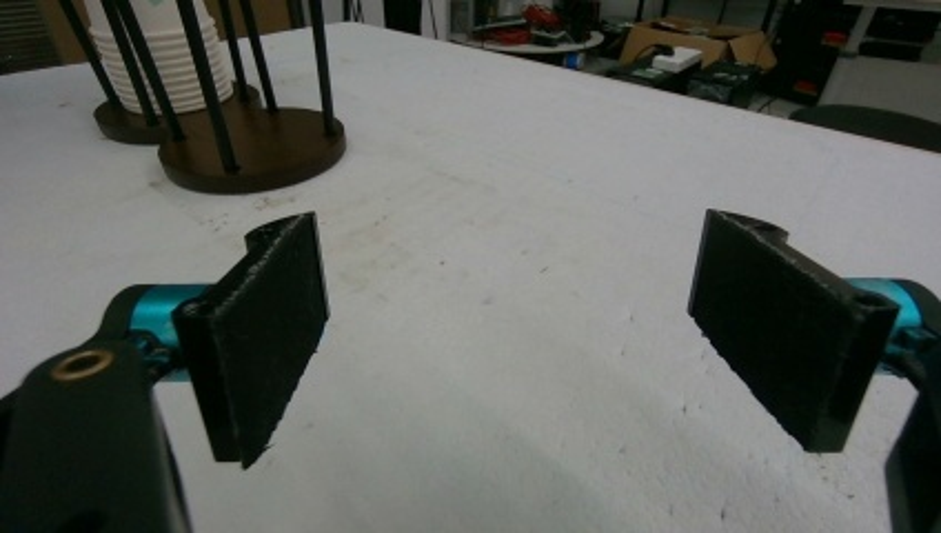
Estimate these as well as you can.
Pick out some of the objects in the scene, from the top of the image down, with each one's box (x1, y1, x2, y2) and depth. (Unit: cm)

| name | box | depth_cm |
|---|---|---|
| white paper cup stack | [87, 0, 233, 113] | 29.7 |
| cardboard box | [619, 18, 777, 71] | 171.6 |
| black chair | [790, 104, 941, 153] | 90.3 |

